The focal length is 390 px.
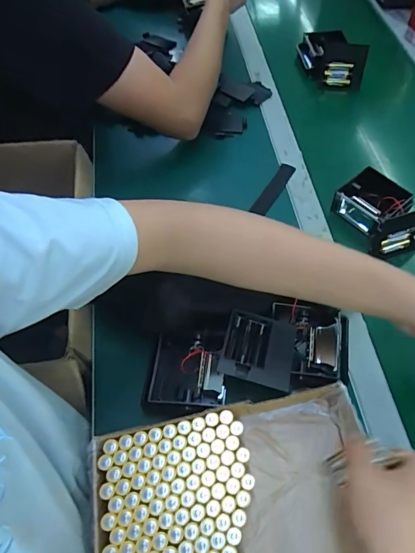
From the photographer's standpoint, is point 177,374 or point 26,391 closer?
point 26,391

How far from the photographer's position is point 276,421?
41.5 centimetres

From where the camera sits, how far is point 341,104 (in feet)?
2.548

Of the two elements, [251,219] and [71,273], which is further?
[251,219]

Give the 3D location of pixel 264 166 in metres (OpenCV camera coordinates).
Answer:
(0.101, -0.182, 0.654)

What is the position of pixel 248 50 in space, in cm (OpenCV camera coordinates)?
(9.2, -46.1, 82.1)

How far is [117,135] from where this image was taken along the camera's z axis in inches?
28.51

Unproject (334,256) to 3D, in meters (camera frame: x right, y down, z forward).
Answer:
(0.122, -0.018, 0.355)

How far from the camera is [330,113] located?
0.800 m

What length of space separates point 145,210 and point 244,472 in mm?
263

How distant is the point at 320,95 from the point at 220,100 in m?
0.216

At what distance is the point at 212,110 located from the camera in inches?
28.20

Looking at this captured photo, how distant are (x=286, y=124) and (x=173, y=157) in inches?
8.29

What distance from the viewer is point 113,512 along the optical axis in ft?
1.128

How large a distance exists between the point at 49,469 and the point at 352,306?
0.999 feet

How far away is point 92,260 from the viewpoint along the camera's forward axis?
32.1 cm

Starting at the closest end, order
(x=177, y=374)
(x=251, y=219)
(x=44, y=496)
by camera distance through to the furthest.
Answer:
1. (x=44, y=496)
2. (x=251, y=219)
3. (x=177, y=374)

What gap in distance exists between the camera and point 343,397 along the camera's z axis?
37.9 cm

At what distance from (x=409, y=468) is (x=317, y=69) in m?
0.750

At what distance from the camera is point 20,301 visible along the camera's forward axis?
0.303 m

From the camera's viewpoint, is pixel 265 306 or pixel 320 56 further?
pixel 320 56

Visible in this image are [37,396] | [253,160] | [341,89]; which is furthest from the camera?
[341,89]

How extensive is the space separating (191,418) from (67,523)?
132mm
